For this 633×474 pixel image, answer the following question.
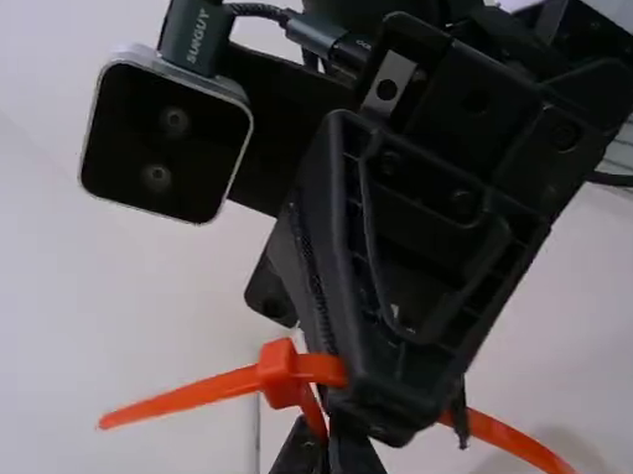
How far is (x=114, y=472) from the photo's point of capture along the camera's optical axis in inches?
20.68

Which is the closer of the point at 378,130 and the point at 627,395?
the point at 378,130

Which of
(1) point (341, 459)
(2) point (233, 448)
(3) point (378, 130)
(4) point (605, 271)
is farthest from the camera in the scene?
(2) point (233, 448)

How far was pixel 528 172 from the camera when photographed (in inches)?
5.03

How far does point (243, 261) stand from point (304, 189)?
822 mm

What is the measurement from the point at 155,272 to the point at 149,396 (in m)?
0.295

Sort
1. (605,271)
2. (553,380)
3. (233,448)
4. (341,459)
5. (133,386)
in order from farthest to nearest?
(233,448) > (133,386) > (605,271) > (553,380) > (341,459)

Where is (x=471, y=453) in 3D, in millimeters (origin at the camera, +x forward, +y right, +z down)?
(511, 168, 236)

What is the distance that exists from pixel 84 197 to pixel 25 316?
0.346 metres

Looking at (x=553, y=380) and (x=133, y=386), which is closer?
(x=553, y=380)

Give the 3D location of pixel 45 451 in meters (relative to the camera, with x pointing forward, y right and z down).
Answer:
(0.476, -0.272, 0.215)

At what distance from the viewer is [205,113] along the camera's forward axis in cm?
14.1

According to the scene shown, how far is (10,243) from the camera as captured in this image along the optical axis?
0.636 meters

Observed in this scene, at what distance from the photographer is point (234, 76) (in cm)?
15.1

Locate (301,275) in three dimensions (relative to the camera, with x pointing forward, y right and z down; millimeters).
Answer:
(109, -3, 9)

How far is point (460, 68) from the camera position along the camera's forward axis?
13.2 cm

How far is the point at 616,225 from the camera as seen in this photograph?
636 mm

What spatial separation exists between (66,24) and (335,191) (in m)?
0.828

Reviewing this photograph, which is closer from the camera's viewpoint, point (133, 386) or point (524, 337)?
point (524, 337)

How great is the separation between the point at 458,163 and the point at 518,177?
0.016 m

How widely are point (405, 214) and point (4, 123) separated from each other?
895mm

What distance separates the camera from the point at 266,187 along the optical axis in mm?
170

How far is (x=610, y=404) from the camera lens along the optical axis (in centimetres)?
45.7
